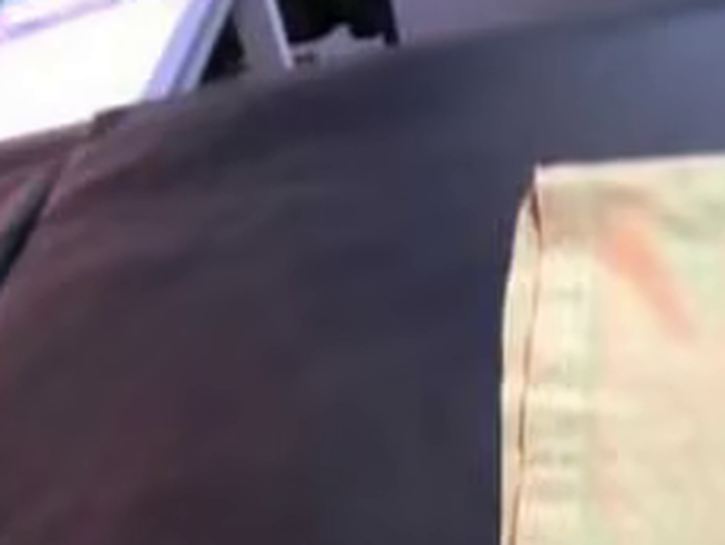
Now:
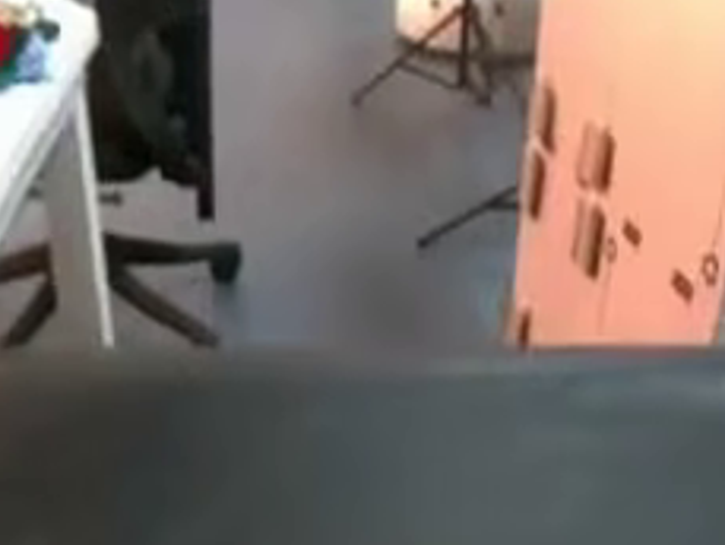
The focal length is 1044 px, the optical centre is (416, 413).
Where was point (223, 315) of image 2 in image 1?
hidden
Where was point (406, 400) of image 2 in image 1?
[485, 53]
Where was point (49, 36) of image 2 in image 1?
out of view
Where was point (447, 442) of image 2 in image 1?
[512, 69]
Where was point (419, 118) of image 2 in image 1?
out of view
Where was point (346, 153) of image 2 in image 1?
out of view
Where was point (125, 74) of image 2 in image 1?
out of view
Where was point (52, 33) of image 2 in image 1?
out of view
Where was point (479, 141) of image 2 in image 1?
out of view
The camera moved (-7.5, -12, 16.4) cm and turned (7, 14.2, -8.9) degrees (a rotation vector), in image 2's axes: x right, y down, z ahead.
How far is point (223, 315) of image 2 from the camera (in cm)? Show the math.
Match in image 1: hidden, so can't triangulate
Depth by eye ≈ 205.5 cm
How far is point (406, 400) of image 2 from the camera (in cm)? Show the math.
Match in image 1: (485, 53)
Lens distortion: small
Corrected for the turn = (485, 53) rotated by (-7, -14.2, 8.9) degrees = (271, 183)
Parallax in y = 183 − 400 = -217 px
Pixels from centre = 183 − 413 = -230 px
Depth = (focal length × move down − pixels from centre × move ahead) / parallax = (1044 × (-12) − (-230) × 16.4) / (-217) = (-12528 − (-3772)) / (-217) = -8756 / (-217) = 40.4 cm
